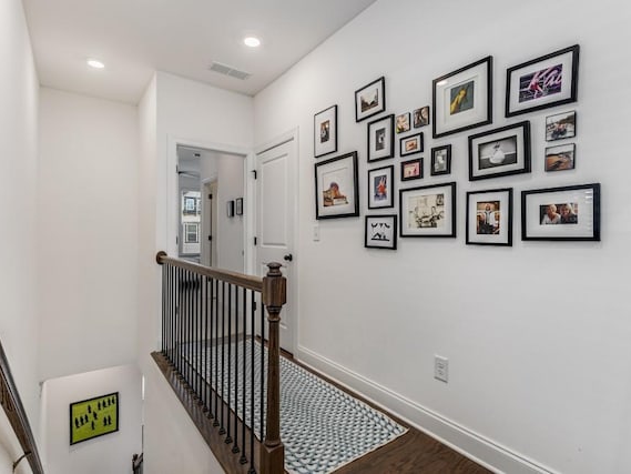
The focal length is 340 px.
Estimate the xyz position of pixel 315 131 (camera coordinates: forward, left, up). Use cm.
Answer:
(287, 0, 88)

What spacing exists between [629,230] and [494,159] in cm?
60

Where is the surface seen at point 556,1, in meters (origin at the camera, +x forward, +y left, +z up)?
(1.46, -1.03, 1.00)

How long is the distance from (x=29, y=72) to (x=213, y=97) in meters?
1.51

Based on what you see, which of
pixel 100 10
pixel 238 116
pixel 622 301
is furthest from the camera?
pixel 238 116

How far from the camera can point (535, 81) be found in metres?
1.52

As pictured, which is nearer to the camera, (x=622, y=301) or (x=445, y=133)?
(x=622, y=301)

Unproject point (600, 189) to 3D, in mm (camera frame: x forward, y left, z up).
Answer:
(1338, -1112, 186)

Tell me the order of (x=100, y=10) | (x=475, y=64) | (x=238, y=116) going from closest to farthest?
(x=475, y=64)
(x=100, y=10)
(x=238, y=116)

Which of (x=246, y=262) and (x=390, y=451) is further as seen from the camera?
(x=246, y=262)

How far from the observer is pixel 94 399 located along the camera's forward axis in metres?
4.75

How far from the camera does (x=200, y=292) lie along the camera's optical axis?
2490mm

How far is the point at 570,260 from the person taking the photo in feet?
4.68

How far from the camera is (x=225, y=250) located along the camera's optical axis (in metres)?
4.88

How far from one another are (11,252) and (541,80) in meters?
3.06

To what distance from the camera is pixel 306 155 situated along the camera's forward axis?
3.01 m

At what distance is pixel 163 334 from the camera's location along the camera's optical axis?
10.9 feet

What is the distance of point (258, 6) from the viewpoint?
2.40 meters

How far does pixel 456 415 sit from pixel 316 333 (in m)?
1.30

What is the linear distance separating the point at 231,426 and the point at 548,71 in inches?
92.6

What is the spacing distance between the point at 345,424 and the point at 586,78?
2061 millimetres

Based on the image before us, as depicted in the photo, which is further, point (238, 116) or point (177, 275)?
point (238, 116)

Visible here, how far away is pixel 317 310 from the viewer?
2.88 meters
